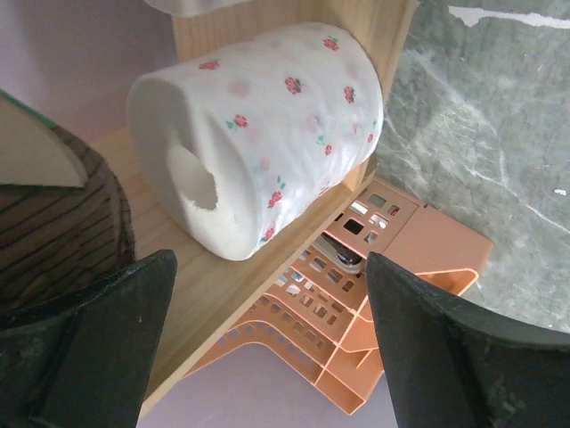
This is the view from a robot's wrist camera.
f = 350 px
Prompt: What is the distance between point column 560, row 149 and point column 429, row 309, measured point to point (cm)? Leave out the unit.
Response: 21.6

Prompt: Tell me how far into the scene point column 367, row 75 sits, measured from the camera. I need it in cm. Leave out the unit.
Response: 19.9

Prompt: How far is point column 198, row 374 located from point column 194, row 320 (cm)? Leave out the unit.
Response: 46.8

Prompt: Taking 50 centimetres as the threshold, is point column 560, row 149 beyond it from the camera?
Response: No.

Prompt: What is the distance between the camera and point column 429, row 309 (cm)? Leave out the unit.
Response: 8.3

